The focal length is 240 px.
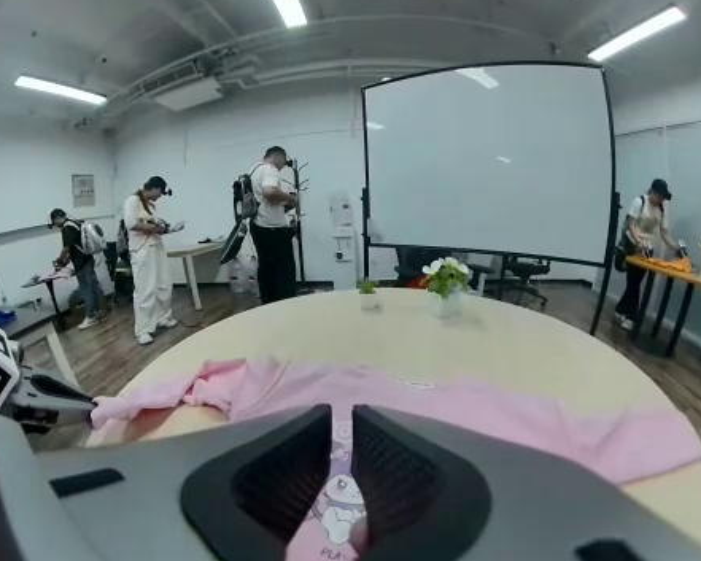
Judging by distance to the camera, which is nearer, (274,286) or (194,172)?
(274,286)

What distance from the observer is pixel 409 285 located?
1.467 meters

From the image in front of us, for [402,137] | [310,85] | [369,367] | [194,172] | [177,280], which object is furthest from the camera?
[177,280]

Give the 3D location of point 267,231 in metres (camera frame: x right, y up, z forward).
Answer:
(-0.728, 0.440, 2.036)

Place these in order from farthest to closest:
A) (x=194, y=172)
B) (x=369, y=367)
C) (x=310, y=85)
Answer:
(x=194, y=172) > (x=310, y=85) > (x=369, y=367)

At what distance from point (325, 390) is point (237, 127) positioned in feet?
12.662

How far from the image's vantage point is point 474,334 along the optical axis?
49.8 cm

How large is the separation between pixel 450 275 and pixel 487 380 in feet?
0.896

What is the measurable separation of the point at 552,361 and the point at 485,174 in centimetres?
88.9

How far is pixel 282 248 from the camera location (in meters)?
2.156

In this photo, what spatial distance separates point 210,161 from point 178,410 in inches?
152.98

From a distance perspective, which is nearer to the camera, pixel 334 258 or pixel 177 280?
pixel 334 258

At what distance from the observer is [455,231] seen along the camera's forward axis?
1099 millimetres

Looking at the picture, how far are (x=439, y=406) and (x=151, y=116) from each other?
17.436 ft

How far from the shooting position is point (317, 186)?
305.5cm

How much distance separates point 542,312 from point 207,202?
4634 mm

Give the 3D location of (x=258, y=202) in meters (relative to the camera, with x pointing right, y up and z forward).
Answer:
(-0.802, 0.688, 1.972)

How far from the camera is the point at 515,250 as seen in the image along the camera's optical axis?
38.22 inches

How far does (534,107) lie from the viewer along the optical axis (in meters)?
0.750

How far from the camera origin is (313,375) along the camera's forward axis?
1.260 ft

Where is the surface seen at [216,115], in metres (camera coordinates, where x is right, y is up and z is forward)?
(-1.972, 2.496, 2.911)

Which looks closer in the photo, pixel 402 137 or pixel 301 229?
pixel 402 137

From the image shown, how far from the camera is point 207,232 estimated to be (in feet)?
10.923
